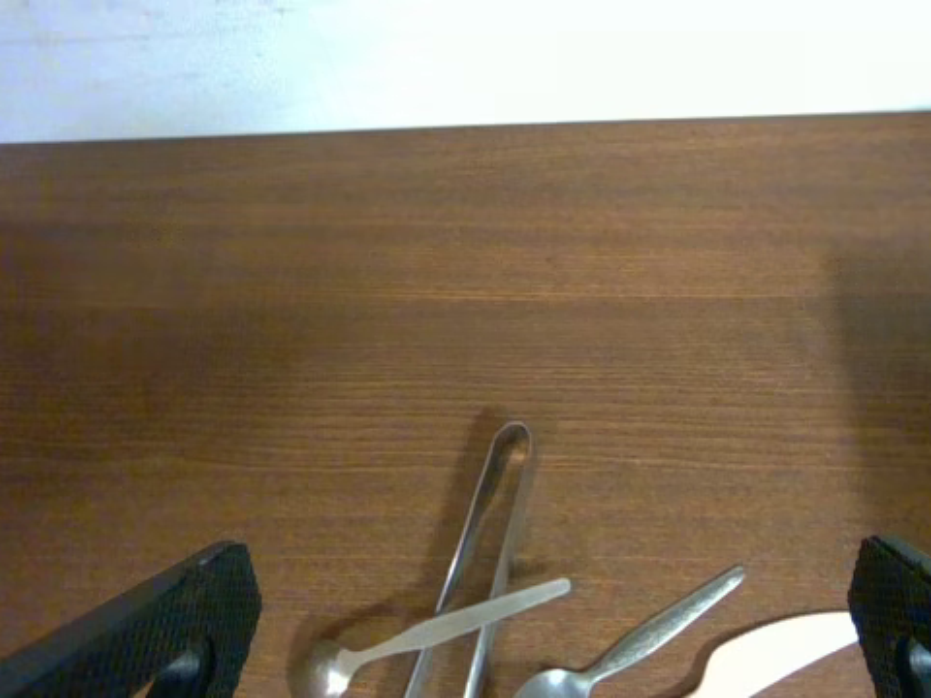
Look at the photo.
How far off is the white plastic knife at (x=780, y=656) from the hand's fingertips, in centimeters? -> 23.6 centimeters
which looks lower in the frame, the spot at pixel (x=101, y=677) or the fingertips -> the spot at pixel (x=101, y=677)
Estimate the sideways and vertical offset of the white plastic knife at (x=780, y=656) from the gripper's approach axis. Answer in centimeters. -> right: 10.0 centimeters, down: 17.5 centimeters
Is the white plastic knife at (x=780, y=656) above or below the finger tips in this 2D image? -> below
